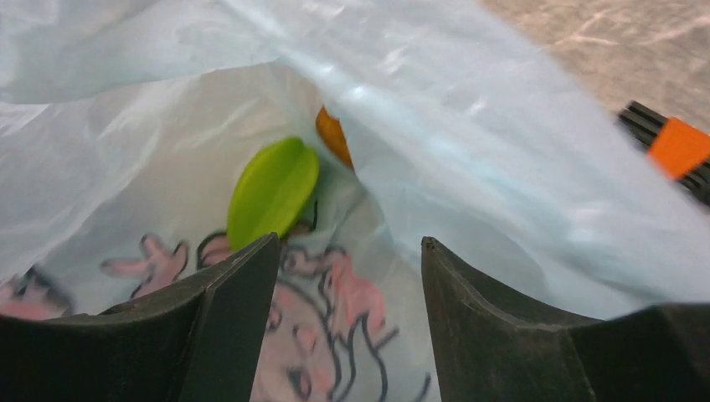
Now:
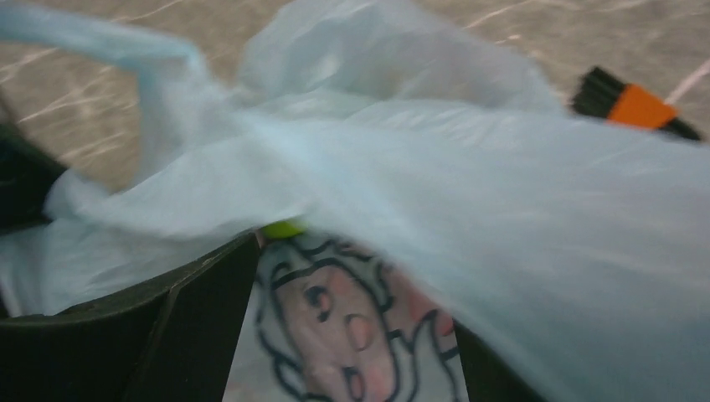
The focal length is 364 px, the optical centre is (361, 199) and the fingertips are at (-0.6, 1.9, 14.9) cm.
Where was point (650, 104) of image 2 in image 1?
[689, 140]
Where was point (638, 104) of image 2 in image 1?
[676, 141]
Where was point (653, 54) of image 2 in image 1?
[697, 84]
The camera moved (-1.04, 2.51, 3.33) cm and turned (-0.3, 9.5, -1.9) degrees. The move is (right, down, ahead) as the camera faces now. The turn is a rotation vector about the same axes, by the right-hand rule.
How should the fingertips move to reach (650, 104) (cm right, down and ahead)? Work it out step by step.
Match in image 1: (689, 140)
Lens distortion: small
Corrected for the turn = (689, 140) rotated by (0.3, -9.5, 1.9) degrees = (595, 154)
Disparity in x = 595 - 650 = -55 px
Pixels from centre = 595 - 361 = 234 px
Depth = (focal length * move right - pixels from centre * move ahead) / disparity = (364 * (-1.04) - 234 * 3.33) / (-55) = (-378.56 - 779.22) / (-55) = -1157.78 / (-55) = 21.1 cm
Right of the camera ≈ 17.0 cm
Down from the camera ≈ -5.6 cm
Offset = (right, down, depth) - fingertips = (17.0, -5.6, 21.1) - (-0.6, 1.9, 14.9) = (17.6, -7.5, 6.2) cm
Is that point where the fingertips would close? no
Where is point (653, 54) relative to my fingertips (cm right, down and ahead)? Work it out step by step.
Match in image 1: (697, 84)
Lens distortion: small
Corrected for the turn = (697, 84) rotated by (0.3, -9.5, 1.9) degrees = (603, 105)
Disparity in y = 105 - 54 = 51 px
Pixels from centre = 105 - 199 = -94 px
Depth = (focal length * move down - pixels from centre * move ahead) / disparity = (364 * 2.51 - (-94) * 3.33) / 51 = (913.64 - (-313.02)) / 51 = 1226.66 / 51 = 24.1 cm
Right of the camera ≈ 19.6 cm
Down from the camera ≈ -9.7 cm
Offset = (right, down, depth) - fingertips = (19.6, -9.7, 24.1) - (-0.6, 1.9, 14.9) = (20.2, -11.6, 9.2) cm
Is that point where the fingertips would close? no
